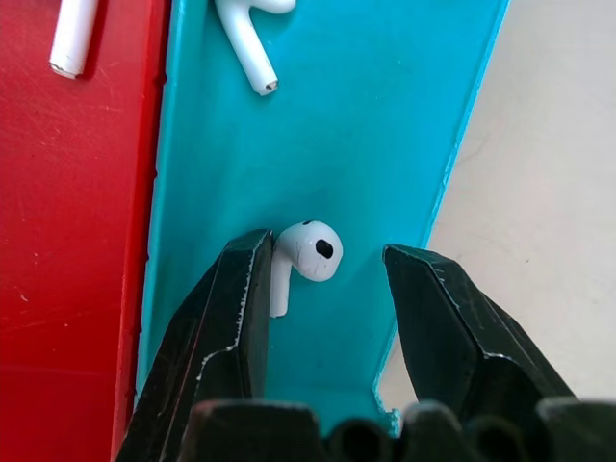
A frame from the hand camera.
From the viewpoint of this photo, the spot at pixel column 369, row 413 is 11 centimetres away.
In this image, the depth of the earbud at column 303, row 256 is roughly 10 centimetres.
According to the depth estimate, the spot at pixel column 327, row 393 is 11 centimetres from the camera.
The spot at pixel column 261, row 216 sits 10 centimetres from the camera.
